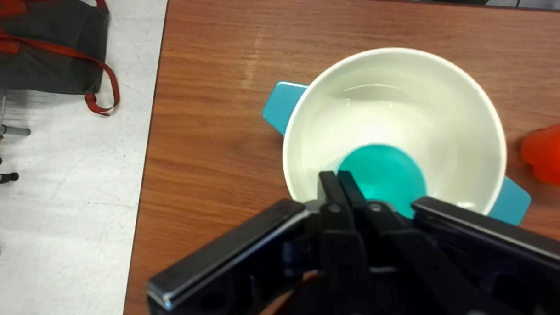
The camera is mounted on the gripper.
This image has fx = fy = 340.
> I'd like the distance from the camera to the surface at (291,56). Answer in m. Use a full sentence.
The surface at (291,56) appears at a camera distance of 0.266 m.
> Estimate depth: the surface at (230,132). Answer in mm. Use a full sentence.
Relative to the camera, the surface at (230,132) sits at a depth of 269 mm.
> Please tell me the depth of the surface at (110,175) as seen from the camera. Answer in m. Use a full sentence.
The estimated depth of the surface at (110,175) from the camera is 1.060 m.
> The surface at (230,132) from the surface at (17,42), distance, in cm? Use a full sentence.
As the crow flies, the surface at (230,132) to the surface at (17,42) is 96.0 cm.
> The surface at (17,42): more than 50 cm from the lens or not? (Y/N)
Y.
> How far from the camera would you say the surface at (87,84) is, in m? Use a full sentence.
The distance between the lens and the surface at (87,84) is 1.027 m.
